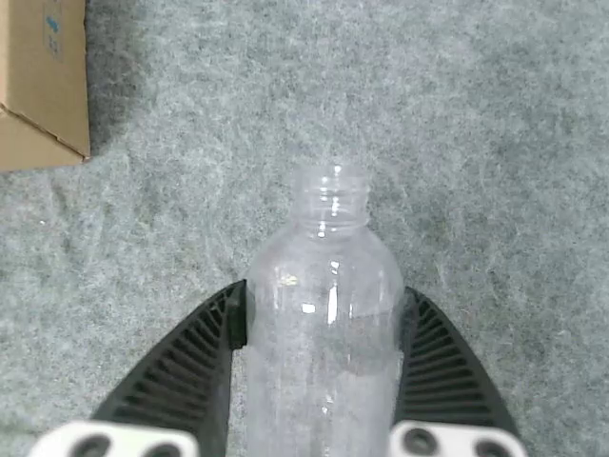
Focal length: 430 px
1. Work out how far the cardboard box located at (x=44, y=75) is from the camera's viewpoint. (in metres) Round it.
0.15 metres
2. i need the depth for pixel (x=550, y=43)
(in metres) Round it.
0.19 metres
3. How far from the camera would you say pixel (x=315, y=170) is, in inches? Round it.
7 inches
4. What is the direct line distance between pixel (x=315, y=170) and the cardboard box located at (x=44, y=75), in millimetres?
106 millimetres
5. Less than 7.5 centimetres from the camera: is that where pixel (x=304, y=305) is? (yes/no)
no
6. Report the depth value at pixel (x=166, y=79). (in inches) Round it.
8 inches
